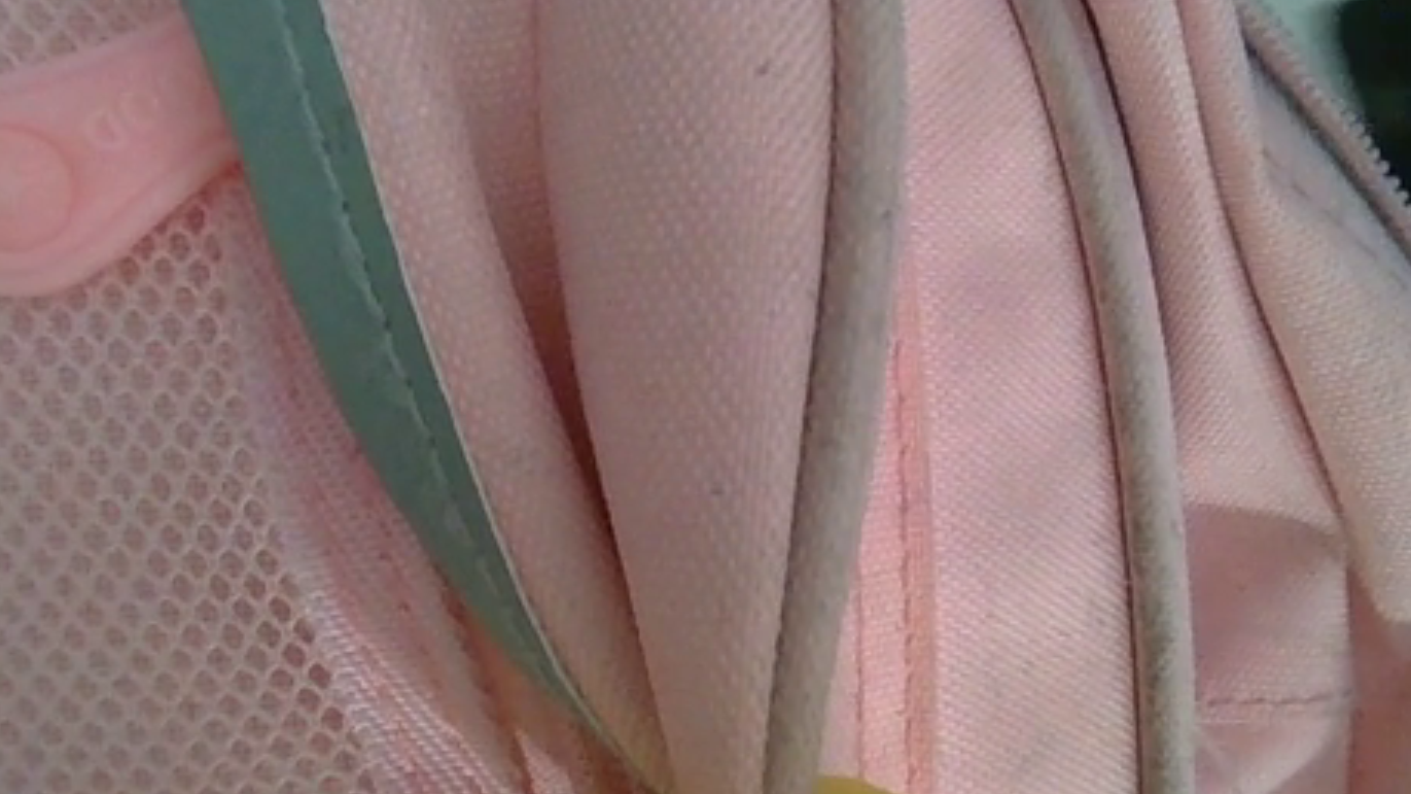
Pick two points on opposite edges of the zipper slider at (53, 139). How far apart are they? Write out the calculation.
True span ≈ 1.6 cm
Edge pixels: (29, 69), (100, 270)
Span in pixels = √((100 − 29)² + (270 − 69)²) = 213 px
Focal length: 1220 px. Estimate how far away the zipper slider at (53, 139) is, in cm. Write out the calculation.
Depth = focal length × true span ÷ span in pixels = 1220 × 1.6 ÷ 213 = 9.2 cm
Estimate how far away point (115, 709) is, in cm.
9.9
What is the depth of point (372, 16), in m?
0.08
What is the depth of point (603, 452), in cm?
8.2
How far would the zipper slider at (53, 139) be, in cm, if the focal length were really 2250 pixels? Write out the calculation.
Depth = focal length × true span ÷ span in pixels = 2250 × 1.6 ÷ 213 = 16.9 cm
